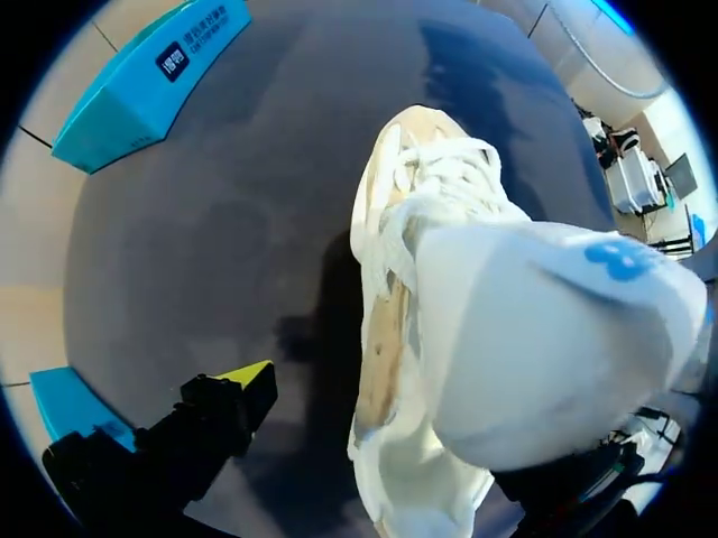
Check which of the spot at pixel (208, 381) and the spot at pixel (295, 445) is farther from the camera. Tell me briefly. That would be the spot at pixel (295, 445).
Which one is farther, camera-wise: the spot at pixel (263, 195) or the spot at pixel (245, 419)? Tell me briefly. The spot at pixel (263, 195) is more distant.
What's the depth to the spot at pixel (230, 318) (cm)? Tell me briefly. 17.7cm from the camera.
